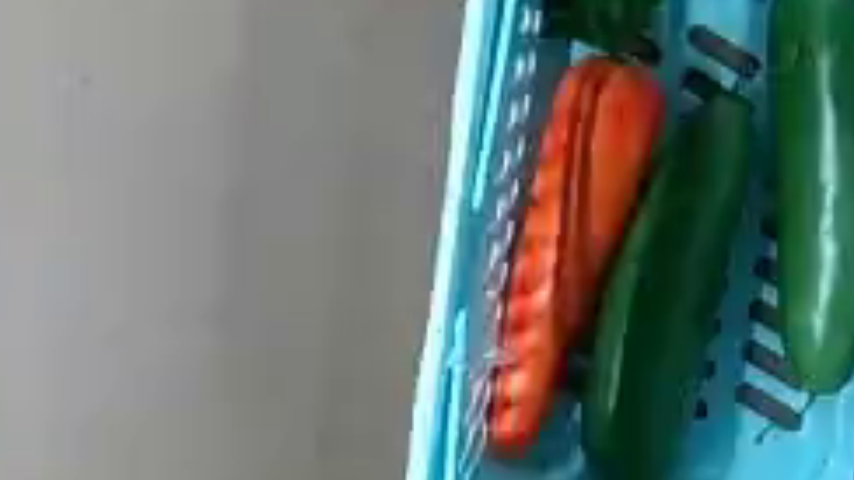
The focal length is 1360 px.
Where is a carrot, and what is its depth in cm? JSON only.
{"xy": [603, 117], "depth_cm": 51.9}
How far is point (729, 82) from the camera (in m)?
0.56
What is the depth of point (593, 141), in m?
0.52
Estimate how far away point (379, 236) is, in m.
0.57
